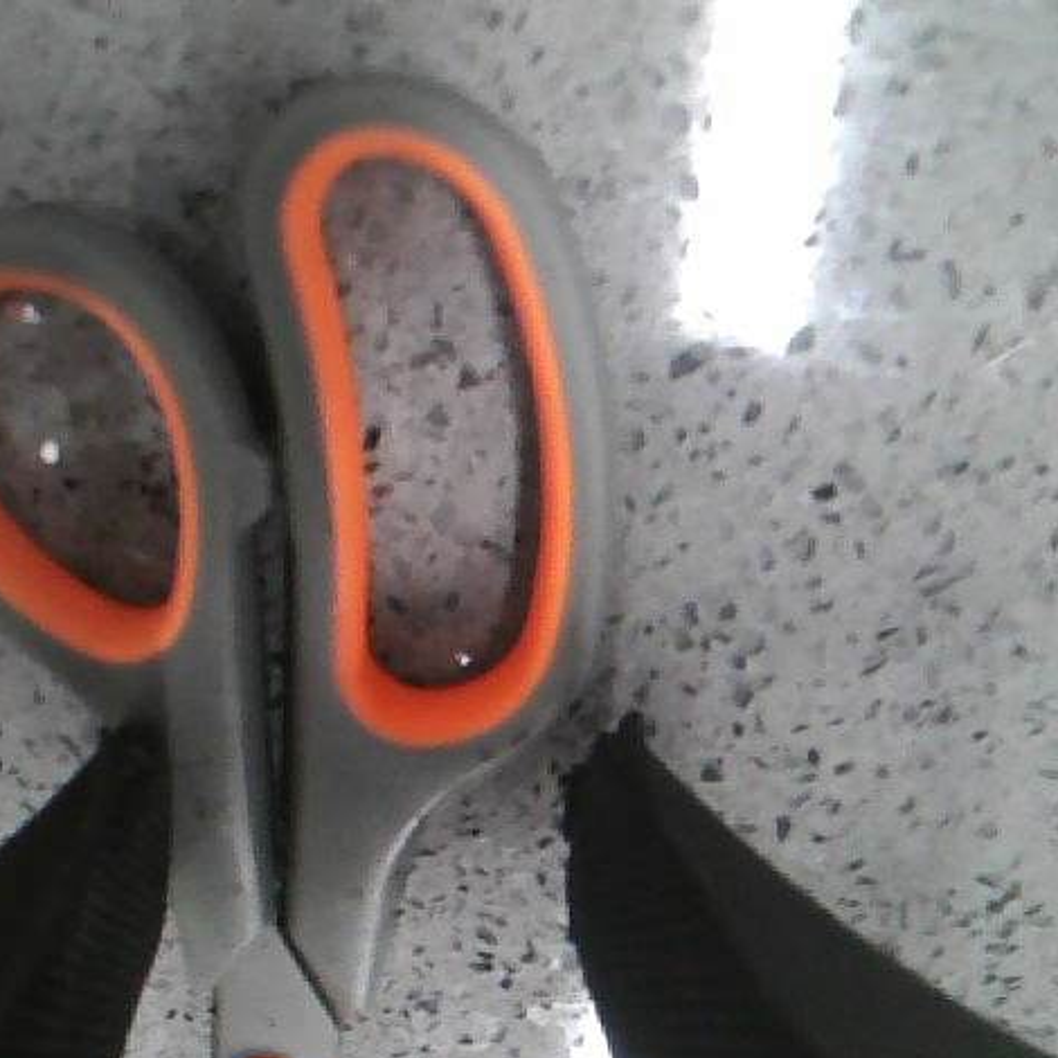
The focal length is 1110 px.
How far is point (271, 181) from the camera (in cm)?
10.8
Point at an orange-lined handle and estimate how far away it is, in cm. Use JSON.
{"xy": [399, 710], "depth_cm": 12.1}
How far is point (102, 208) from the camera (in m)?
0.119
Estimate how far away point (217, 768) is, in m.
0.125
